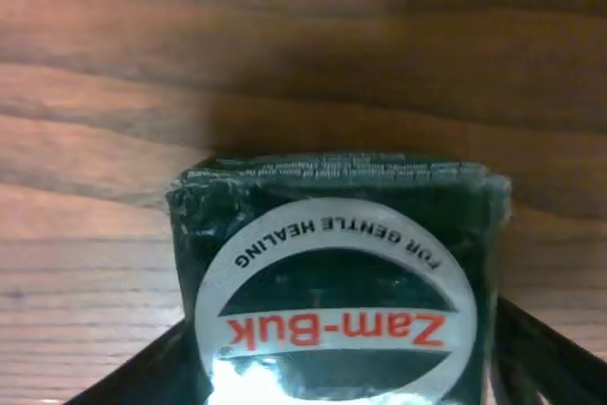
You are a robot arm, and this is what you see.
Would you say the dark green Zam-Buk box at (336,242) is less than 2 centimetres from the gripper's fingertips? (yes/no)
No
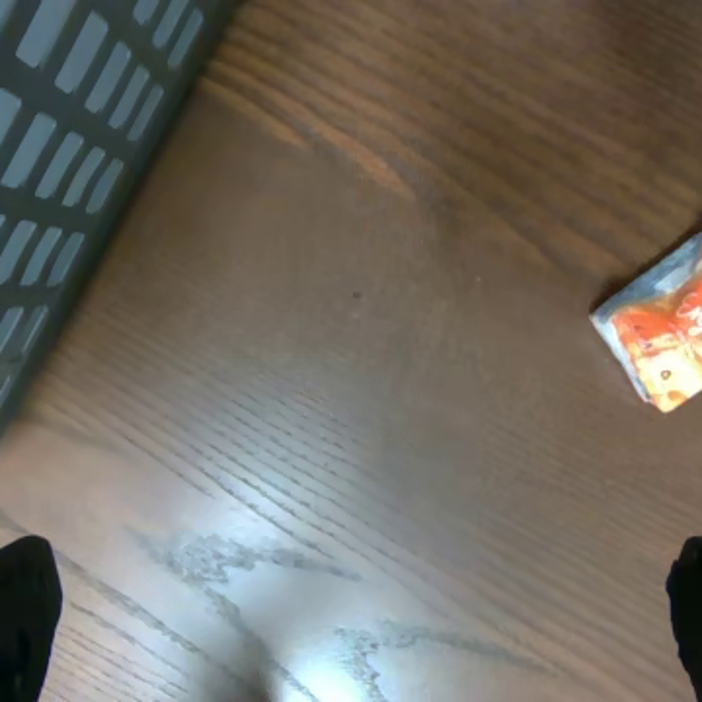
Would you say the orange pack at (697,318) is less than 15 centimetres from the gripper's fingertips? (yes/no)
No
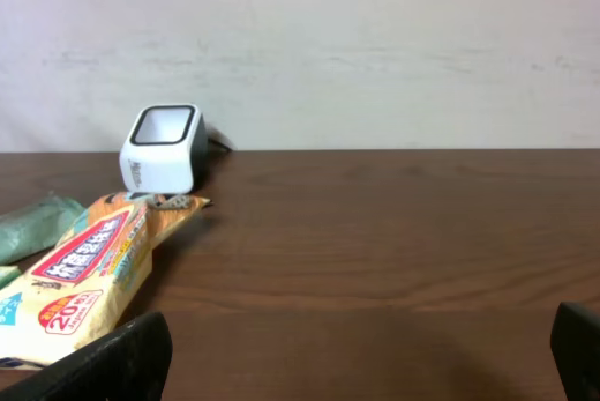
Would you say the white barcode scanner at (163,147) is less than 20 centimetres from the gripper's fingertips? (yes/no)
No
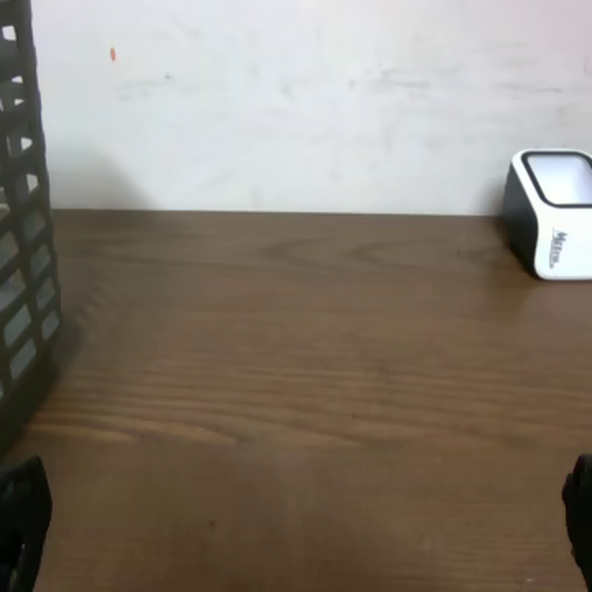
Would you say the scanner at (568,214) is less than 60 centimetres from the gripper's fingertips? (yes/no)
Yes
